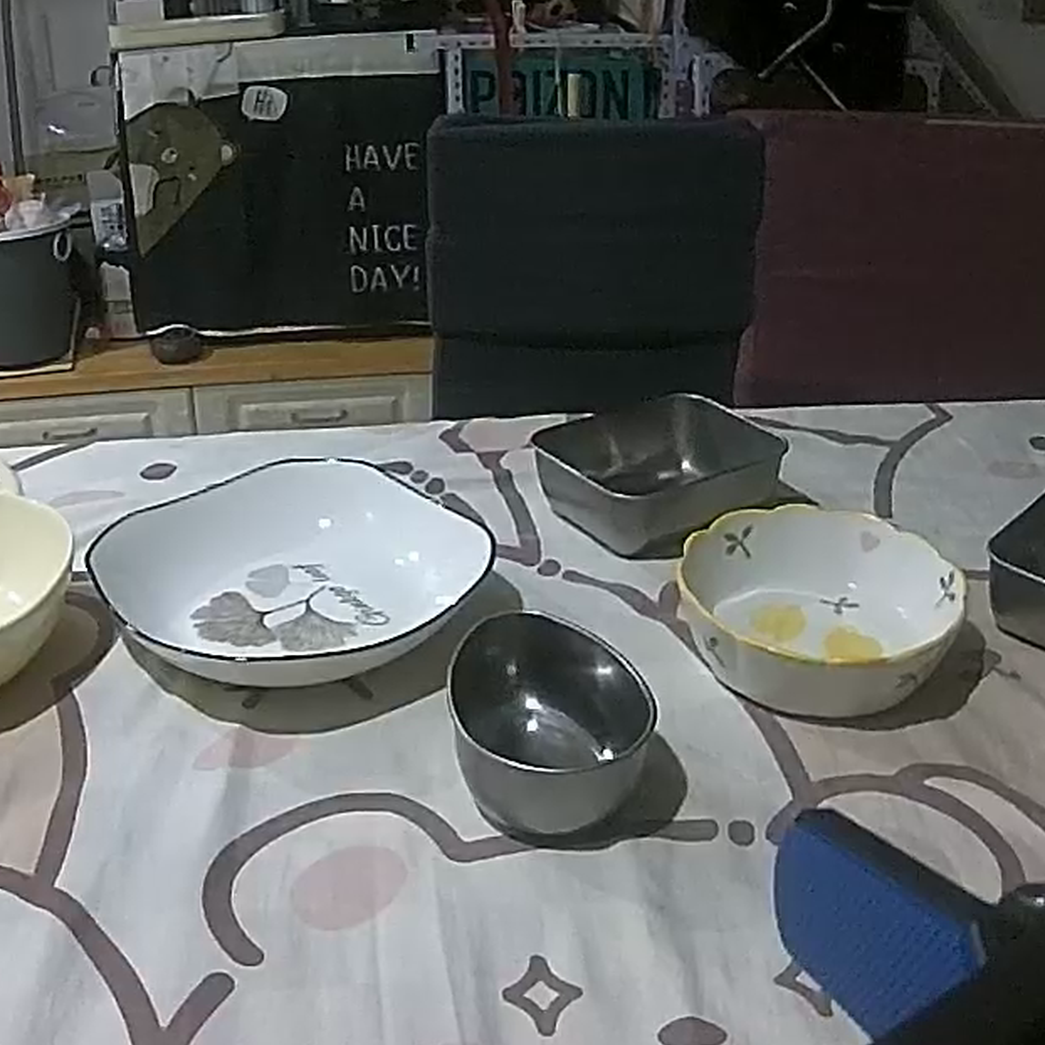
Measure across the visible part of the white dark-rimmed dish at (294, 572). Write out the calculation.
Physical span ≈ 19.0 cm
Edge pixels: (128, 631), (469, 518)
Span in pixels = √((469 − 128)² + (631 − 518)²) = 359 px
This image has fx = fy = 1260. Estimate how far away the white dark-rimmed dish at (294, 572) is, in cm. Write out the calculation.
Distance from the camera = focal length × physical span / span in pixels = 1260 × 19.0 / 359 = 66.7 cm
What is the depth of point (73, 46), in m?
2.518
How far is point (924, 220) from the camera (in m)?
2.038
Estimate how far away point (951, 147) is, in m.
1.995
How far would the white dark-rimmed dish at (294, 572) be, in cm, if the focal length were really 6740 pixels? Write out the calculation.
Distance from the camera = focal length × physical span / span in pixels = 6740 × 19.0 / 359 = 356.7 cm
